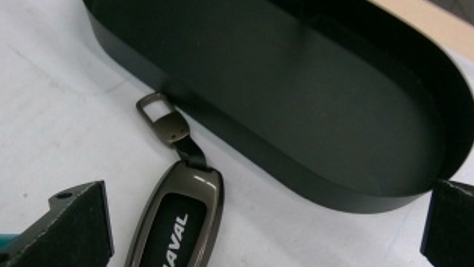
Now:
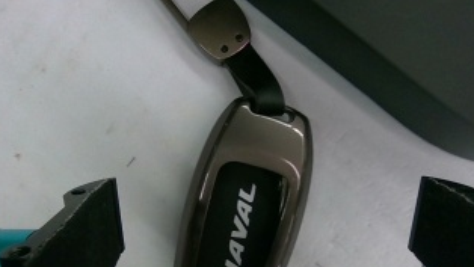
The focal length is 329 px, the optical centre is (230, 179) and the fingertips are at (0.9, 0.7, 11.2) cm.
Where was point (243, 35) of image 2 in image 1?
[185, 129]
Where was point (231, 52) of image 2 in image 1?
[177, 138]
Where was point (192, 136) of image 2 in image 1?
[148, 186]
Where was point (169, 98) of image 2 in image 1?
[136, 164]
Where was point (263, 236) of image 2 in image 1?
[190, 245]
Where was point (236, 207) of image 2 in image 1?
[173, 228]
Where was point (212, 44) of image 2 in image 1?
[165, 134]
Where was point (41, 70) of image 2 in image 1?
[56, 144]
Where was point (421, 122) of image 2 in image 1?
[293, 180]
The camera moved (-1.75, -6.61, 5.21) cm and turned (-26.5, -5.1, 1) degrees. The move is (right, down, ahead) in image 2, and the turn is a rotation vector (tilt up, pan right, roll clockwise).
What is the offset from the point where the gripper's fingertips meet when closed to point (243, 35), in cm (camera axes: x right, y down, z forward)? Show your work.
Same point in image 1: (185, 129)
Lens distortion: small
Without the rotation = (185, 129) rotated by (26.5, 5.1, -1) degrees = (206, -50)
Parallax in y = -50 - 35 = -85 px
Pixels from centre = -50 - 179 = -229 px
Depth = (focal length * move down - pixels from centre * move ahead) / parallax = (329 * (-6.61) - (-229) * 5.21) / (-85) = (-2174.69 - (-1193.09)) / (-85) = -981.6 / (-85) = 11.5 cm
Right of the camera = (x - centre x) * depth / focal length = (243 - 230) * 11.5 / 329 = 0.5 cm
Down from the camera = (y - centre y) * depth / focal length = (35 - 179) * 11.5 / 329 = -5.0 cm
From the fingertips = (right, down, depth) - fingertips = (0.5, -5.0, 11.5) - (0.9, 0.7, 11.2) = (-0.4, -5.7, 0.3) cm
If I closed now, would that point be between the fingertips? no
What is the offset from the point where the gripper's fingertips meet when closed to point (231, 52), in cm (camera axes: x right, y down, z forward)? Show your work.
Same point in image 1: (177, 138)
Lens distortion: small
Without the rotation = (177, 138) rotated by (26.5, 5.1, -1) degrees = (198, -37)
Parallax in y = -37 - 52 = -89 px
Pixels from centre = -37 - 179 = -216 px
Depth = (focal length * move down - pixels from centre * move ahead) / parallax = (329 * (-6.61) - (-216) * 5.21) / (-89) = (-2174.69 - (-1125.36)) / (-89) = -1049.33 / (-89) = 11.8 cm
Right of the camera = (x - centre x) * depth / focal length = (231 - 230) * 11.8 / 329 = 0.0 cm
Down from the camera = (y - centre y) * depth / focal length = (52 - 179) * 11.8 / 329 = -4.6 cm
From the fingertips = (right, down, depth) - fingertips = (0.0, -4.6, 11.8) - (0.9, 0.7, 11.2) = (-0.9, -5.3, 0.6) cm
If I closed now, would that point be between the fingertips? no
